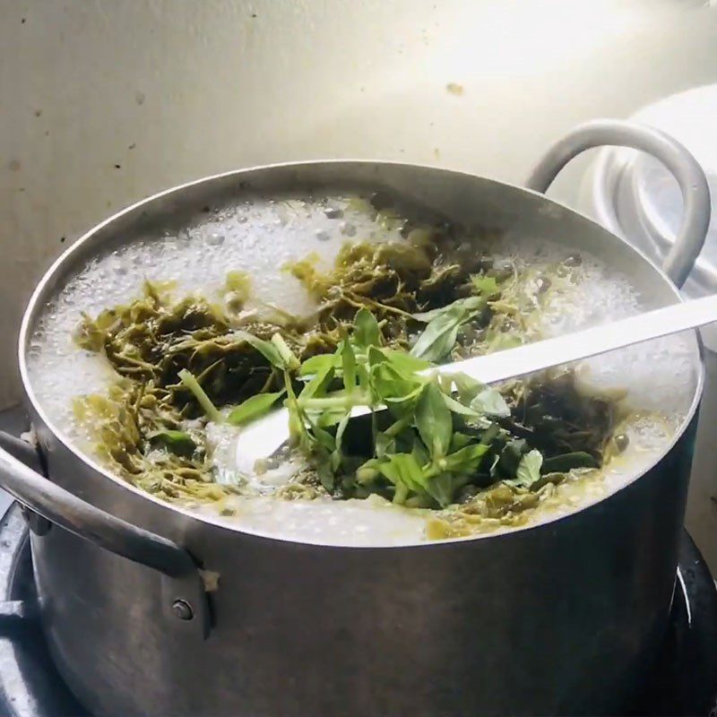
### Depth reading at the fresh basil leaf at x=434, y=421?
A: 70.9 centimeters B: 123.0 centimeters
A: 70.9 centimeters

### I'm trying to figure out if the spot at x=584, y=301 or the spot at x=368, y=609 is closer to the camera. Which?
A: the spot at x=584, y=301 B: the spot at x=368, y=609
B: the spot at x=368, y=609

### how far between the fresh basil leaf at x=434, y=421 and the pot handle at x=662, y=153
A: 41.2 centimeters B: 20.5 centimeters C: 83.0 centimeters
B: 20.5 centimeters

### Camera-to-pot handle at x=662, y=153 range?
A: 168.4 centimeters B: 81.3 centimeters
B: 81.3 centimeters

